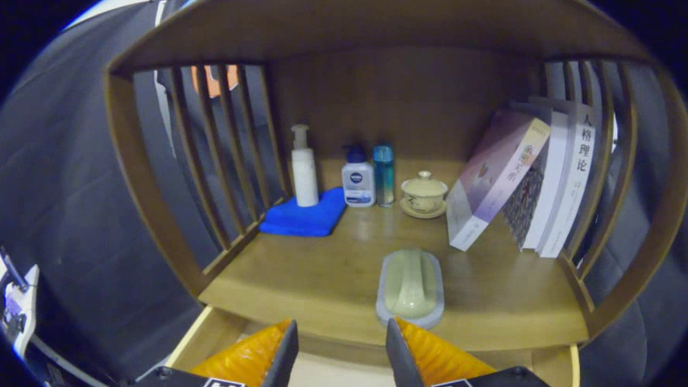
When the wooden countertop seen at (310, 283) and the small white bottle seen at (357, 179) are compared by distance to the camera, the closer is the wooden countertop.
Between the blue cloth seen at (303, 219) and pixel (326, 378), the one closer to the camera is pixel (326, 378).
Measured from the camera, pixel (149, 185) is 9.1 inches away.
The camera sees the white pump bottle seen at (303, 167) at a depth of 19.2 inches.
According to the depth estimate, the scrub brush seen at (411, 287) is 9.1 inches from the camera.
